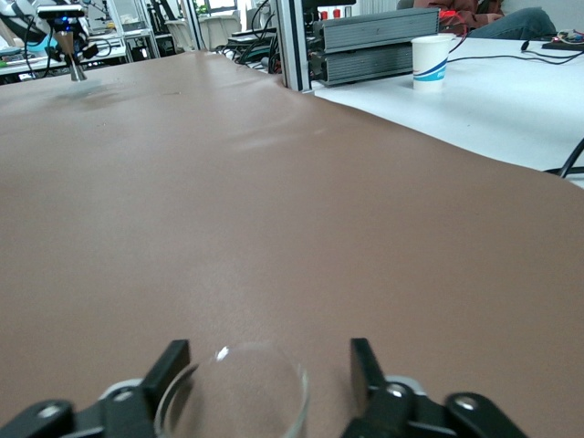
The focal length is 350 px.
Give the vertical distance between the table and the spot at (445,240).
About 0.0 cm
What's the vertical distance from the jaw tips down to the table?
About 2.7 cm
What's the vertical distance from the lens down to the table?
About 16.3 cm
